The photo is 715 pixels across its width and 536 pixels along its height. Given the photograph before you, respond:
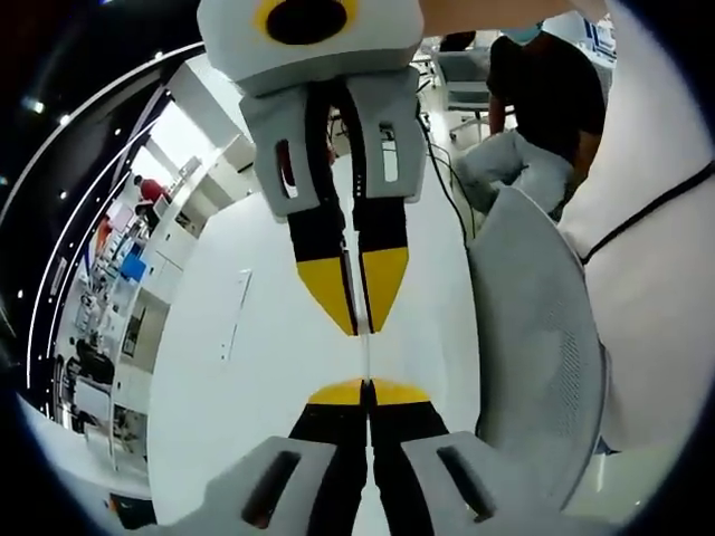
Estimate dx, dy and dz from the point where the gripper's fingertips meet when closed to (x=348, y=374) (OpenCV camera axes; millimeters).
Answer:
(-25, 135, 259)

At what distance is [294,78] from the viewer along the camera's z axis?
0.071 metres

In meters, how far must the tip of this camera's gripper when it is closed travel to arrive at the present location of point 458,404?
0.266

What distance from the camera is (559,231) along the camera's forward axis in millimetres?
208

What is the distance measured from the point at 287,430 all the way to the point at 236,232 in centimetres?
74.7

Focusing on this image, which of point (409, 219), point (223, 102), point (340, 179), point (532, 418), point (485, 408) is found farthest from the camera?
point (223, 102)

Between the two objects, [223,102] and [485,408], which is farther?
[223,102]

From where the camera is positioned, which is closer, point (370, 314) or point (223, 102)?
point (370, 314)

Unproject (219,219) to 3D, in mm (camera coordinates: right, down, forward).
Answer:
(-725, -247, 1013)

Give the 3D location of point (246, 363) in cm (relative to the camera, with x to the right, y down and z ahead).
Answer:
(-28.0, 22.7, 48.2)

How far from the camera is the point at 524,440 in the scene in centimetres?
18.5

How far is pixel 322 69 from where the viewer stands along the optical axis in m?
0.069

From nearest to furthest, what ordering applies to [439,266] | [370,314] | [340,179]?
[370,314]
[439,266]
[340,179]

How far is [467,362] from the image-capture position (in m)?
0.317

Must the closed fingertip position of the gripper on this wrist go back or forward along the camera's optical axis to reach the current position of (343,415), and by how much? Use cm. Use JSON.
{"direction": "back", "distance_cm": 5.0}

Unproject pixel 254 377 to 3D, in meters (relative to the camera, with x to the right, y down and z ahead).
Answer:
(-0.248, 0.248, 0.452)

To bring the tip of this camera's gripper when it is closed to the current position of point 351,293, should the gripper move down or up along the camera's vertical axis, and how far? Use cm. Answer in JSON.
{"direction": "up", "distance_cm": 3.9}

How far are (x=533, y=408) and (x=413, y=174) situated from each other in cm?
30.7

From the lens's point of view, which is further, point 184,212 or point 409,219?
point 184,212

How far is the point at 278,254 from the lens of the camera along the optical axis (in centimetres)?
63.5

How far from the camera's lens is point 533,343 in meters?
0.236

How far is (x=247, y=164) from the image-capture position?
3674 mm

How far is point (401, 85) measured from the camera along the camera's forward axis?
0.074m

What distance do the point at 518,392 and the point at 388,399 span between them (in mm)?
275

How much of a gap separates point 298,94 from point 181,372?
88.1 centimetres

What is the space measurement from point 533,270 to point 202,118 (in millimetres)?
4782

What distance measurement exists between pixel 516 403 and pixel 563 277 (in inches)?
7.00
